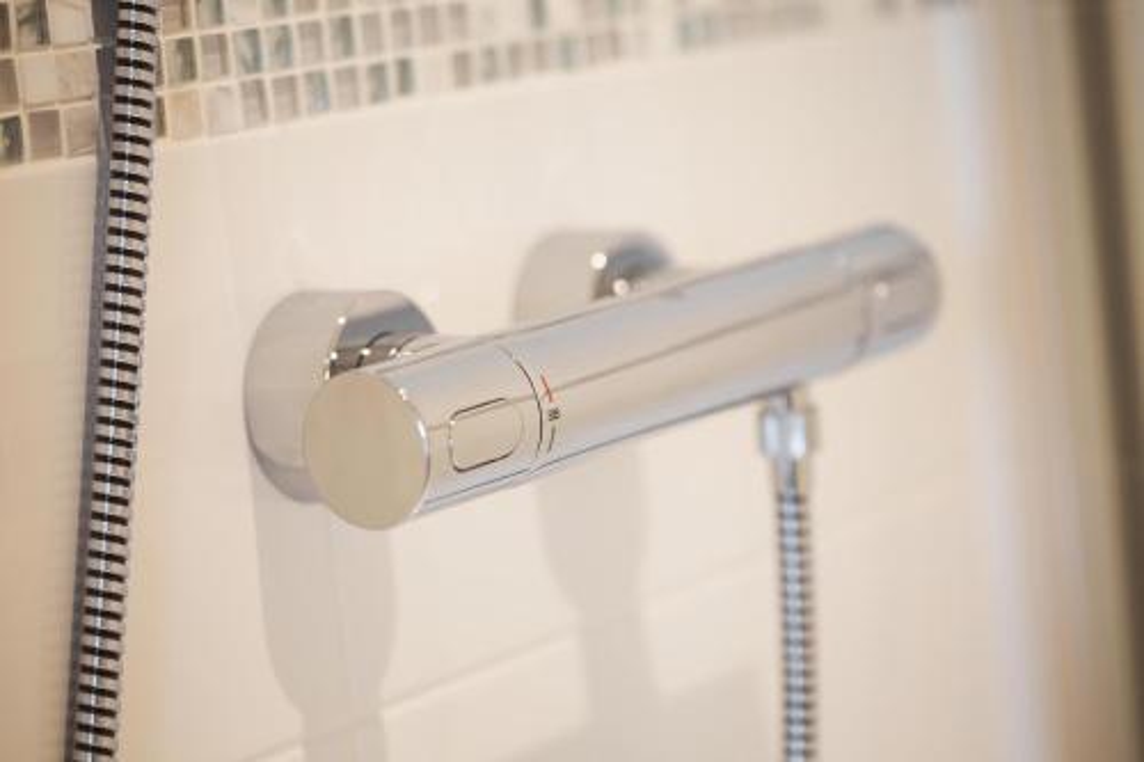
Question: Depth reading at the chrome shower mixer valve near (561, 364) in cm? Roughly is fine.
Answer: Roughly 93 centimeters.

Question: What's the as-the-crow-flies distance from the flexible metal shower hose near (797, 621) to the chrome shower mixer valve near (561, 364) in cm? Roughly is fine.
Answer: Roughly 22 centimeters.

